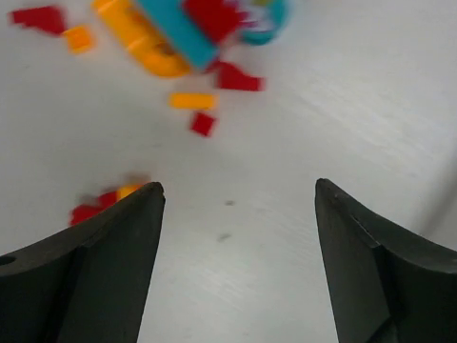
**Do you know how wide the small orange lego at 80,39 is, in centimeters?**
approx. 1.8 centimeters

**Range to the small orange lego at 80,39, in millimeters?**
approx. 265 millimeters

